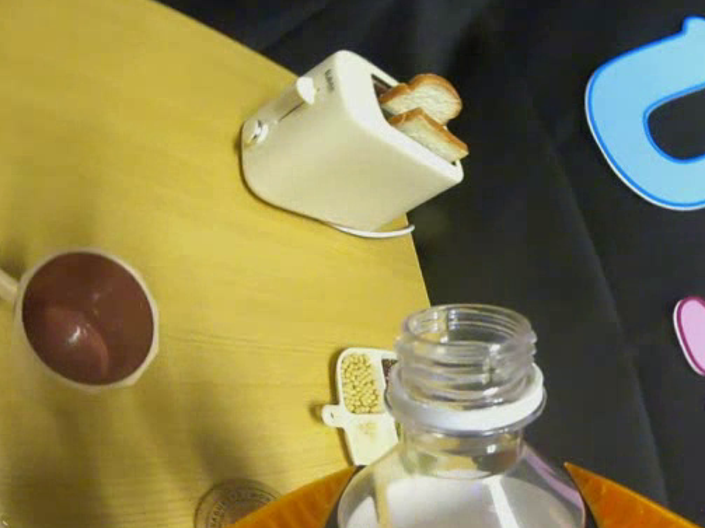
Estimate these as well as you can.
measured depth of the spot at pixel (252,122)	47.5 cm.
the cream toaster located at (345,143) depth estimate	41.6 cm.
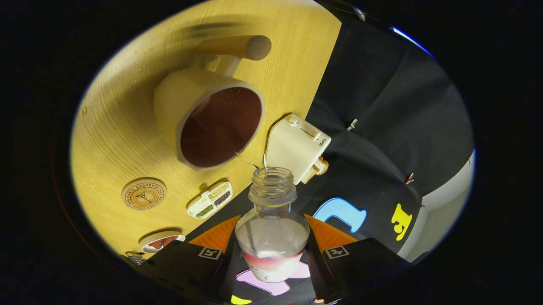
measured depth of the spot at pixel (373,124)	76.4 cm.
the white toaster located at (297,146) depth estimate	36.4 cm.
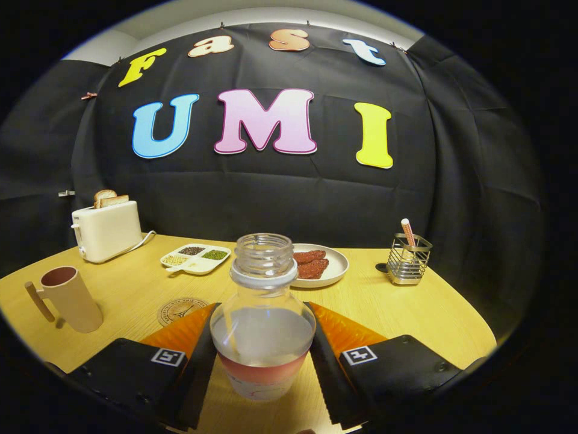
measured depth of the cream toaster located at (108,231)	36.5 cm.
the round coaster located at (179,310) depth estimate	22.2 cm.
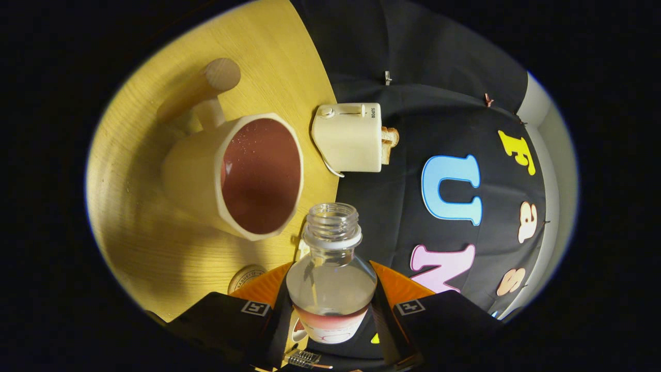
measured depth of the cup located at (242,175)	13.5 cm.
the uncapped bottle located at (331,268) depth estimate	9.6 cm.
